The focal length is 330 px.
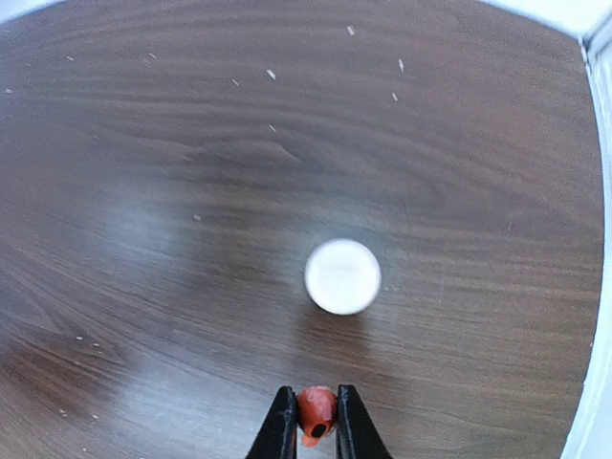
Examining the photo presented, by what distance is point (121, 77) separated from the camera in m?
0.28

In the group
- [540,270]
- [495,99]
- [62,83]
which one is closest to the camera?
[540,270]

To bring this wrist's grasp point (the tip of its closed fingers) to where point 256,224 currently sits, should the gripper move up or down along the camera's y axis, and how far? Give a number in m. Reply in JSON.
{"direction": "up", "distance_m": 0.057}

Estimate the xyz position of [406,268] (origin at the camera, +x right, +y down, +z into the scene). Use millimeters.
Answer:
(69, 29, 224)

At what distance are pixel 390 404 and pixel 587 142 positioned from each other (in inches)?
11.94

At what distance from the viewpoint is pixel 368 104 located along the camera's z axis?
24.9 cm

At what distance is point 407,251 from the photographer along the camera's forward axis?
0.742ft

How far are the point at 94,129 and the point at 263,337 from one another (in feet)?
0.85

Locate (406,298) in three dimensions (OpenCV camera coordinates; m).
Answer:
(0.068, 0.051, 0.220)

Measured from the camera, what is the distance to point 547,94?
24.2 centimetres

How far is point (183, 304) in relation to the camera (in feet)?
0.76

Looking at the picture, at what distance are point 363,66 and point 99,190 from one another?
262 millimetres

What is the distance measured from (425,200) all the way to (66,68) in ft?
1.42

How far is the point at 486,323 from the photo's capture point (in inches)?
8.35

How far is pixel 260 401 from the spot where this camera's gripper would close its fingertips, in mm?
147

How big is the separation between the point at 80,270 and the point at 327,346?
0.741ft

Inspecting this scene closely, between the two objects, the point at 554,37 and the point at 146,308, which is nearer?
the point at 146,308

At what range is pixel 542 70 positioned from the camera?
0.812ft

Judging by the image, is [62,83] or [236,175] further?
[62,83]

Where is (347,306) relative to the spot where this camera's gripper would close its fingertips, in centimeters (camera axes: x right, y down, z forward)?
(2.2, -0.3, 11.4)

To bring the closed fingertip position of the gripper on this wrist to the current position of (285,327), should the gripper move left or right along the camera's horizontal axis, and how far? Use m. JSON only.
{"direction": "left", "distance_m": 0.020}

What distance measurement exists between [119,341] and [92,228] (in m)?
0.10

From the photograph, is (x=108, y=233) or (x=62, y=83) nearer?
(x=108, y=233)

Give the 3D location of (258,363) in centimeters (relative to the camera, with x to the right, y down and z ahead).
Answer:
(-3.8, 9.9, 21.9)

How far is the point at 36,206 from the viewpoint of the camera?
25.8 centimetres

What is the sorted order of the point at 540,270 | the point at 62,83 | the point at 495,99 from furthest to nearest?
the point at 62,83
the point at 495,99
the point at 540,270

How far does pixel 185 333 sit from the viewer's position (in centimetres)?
22.6
